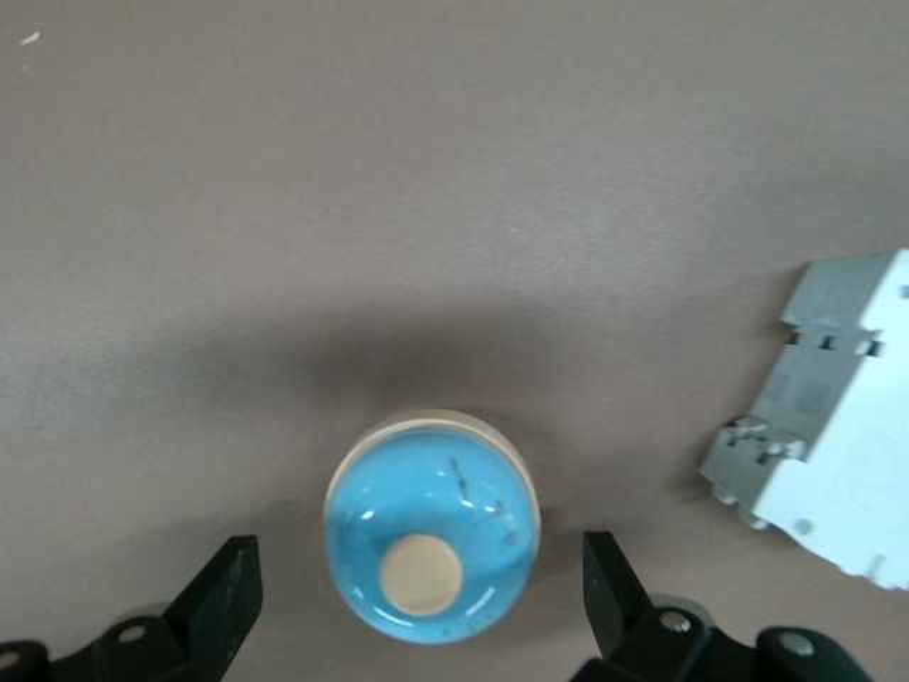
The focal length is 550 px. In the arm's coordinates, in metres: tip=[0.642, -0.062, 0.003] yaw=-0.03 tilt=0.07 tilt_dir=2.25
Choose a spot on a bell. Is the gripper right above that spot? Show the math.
Bell: pixel (433, 527)
Where the gripper would land: (421, 543)
Error right in the image ≈ 0.007 m
Error up in the image ≈ 0.016 m
Image right, in the arm's axes = (cos(yaw), sin(yaw)) = (cos(-0.03), sin(-0.03)) = (1.000, -0.030)
Image up, in the arm's axes = (-sin(yaw), cos(yaw)) = (0.030, 1.000)
Move = error right × image right + error up × image up = 0.007 × (1.000, -0.030) + 0.016 × (0.030, 1.000) = (0.007, 0.016) m
Goal = tip + move = (0.642, -0.062) + (0.007, 0.016) = (0.649, -0.046) m
Length of the move = √(0.007² + 0.016²) = 0.017 m
Lined up (within 0.02 m)? 0.017 < 0.02, so yes
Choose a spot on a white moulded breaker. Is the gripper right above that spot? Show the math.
White moulded breaker: pixel (838, 426)
Where the gripper would land: (421, 543)
Error right in the image ≈ 0.104 m
Error up in the image ≈ 0.040 m
Image right, in the arm's axes = (cos(yaw), sin(yaw)) = (cos(-0.03), sin(-0.03)) = (1.000, -0.030)
Image up, in the arm's axes = (-sin(yaw), cos(yaw)) = (0.030, 1.000)
Move = error right × image right + error up × image up = 0.104 × (1.000, -0.030) + 0.040 × (0.030, 1.000) = (0.105, 0.037) m
Goal = tip + move = (0.642, -0.062) + (0.105, 0.037) = (0.747, -0.025) m
Length of the move = √(0.105² + 0.037²) = 0.111 m
Lined up (within 0.02 m)? 0.111 ≥ 0.02, so no
